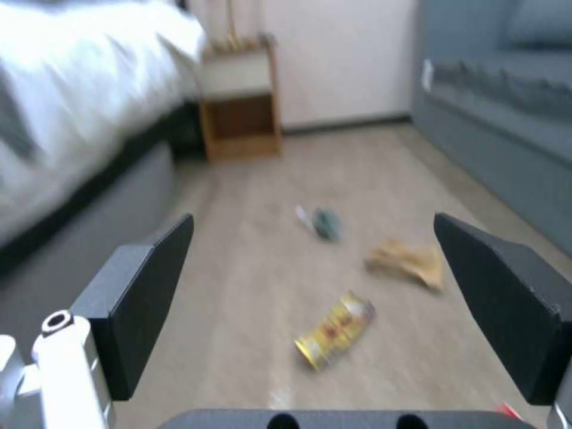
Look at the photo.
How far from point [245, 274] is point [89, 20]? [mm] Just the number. 673
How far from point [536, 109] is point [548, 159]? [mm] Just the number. 110
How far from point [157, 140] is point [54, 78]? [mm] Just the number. 571
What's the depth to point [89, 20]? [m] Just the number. 0.787
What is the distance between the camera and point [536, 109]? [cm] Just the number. 77.2
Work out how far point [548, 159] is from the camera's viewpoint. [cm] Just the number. 74.1
